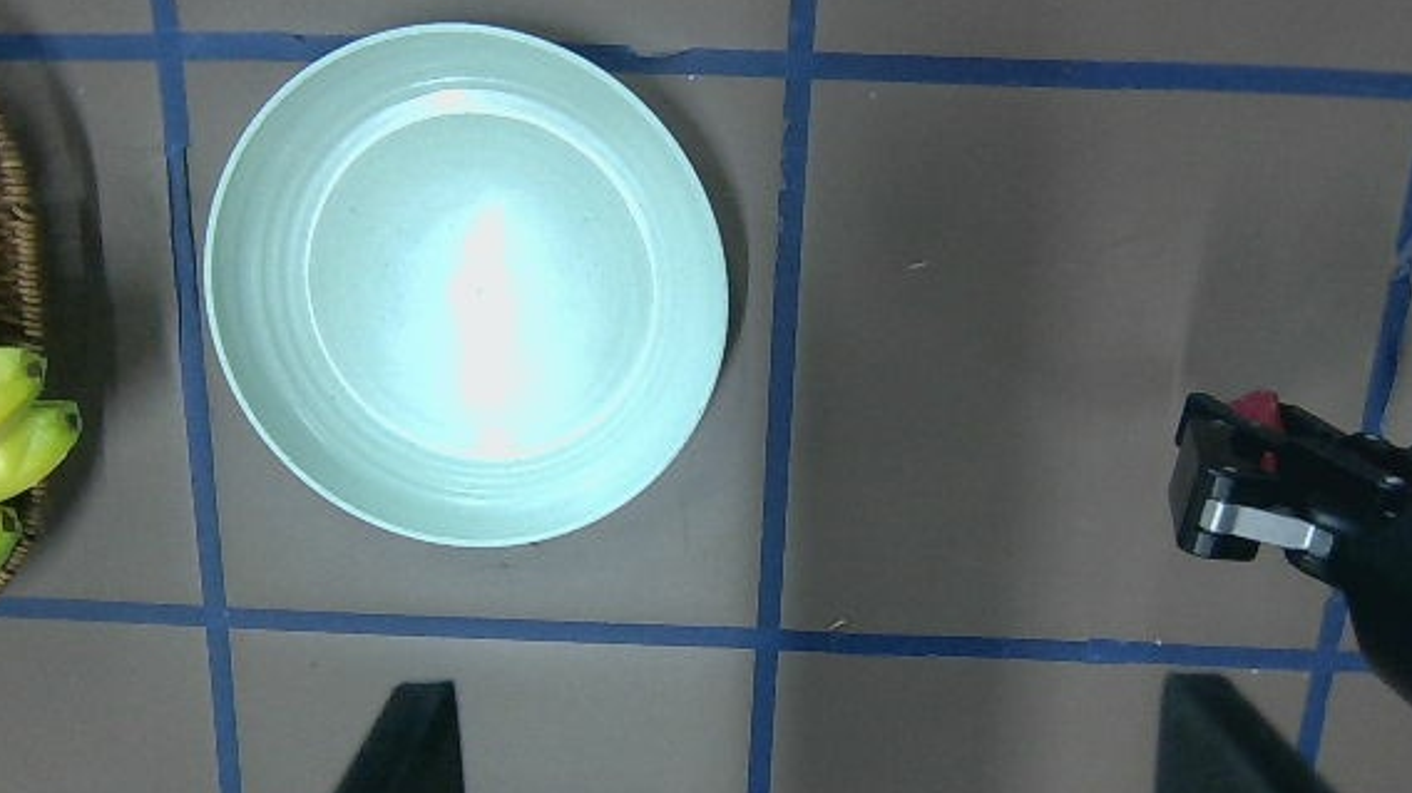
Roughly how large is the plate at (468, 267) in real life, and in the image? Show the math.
Real span ≈ 19.6 cm
Opposite edges: (466, 26), (466, 545)
Apparent span = 545 − 26 = 519 px
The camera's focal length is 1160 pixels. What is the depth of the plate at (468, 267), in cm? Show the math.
Depth = focal length × real span / apparent span = 1160 × 19.6 / 519 = 43.8 cm
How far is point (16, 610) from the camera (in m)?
0.501
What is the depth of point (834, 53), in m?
0.432
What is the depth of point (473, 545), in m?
0.457
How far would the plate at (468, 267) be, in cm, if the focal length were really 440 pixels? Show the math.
Depth = focal length × real span / apparent span = 440 × 19.6 / 519 = 16.6 cm
